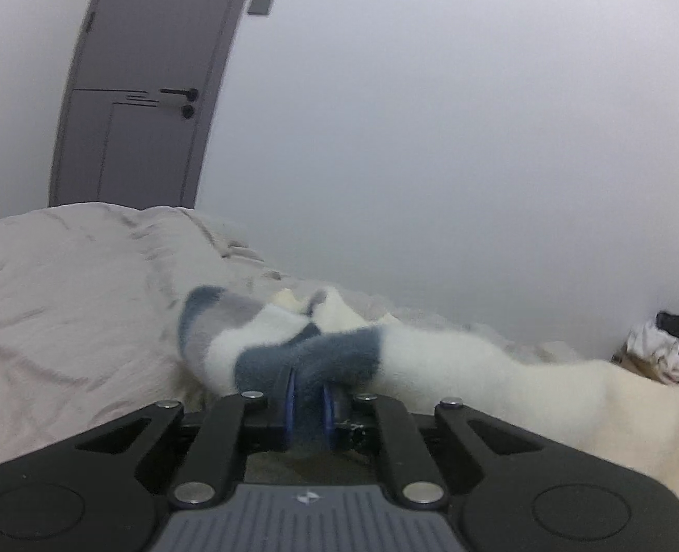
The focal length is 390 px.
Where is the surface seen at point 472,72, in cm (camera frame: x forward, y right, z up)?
(105.2, 42.1, 63.3)

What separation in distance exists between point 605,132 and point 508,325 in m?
0.72

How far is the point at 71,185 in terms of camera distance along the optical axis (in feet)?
5.11

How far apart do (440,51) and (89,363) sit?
48.14 inches

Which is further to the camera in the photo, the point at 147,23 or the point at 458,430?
the point at 147,23

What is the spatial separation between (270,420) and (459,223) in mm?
1164

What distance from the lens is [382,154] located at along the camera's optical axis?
1.19m

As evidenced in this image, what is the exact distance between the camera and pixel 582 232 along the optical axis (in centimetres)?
106.4

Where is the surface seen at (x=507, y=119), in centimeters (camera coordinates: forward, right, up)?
(105.9, 52.4, 48.4)

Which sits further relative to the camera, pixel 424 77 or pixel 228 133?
pixel 228 133

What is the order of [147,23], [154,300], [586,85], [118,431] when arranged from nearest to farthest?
[118,431]
[154,300]
[586,85]
[147,23]

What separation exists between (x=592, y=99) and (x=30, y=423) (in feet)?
4.85

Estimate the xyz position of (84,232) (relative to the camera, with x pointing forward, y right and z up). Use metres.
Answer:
(0.672, -0.516, 0.094)

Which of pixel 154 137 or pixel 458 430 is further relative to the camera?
pixel 154 137

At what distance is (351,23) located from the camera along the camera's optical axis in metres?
1.10

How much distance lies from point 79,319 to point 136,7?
1611 mm

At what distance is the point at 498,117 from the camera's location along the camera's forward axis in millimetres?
1066

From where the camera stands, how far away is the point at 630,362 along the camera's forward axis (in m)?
0.98

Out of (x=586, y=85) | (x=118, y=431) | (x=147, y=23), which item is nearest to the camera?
(x=118, y=431)

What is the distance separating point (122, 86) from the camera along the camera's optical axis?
53.67 inches

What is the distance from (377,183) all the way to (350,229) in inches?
6.87

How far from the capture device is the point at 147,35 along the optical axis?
4.189 feet

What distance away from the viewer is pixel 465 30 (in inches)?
40.17
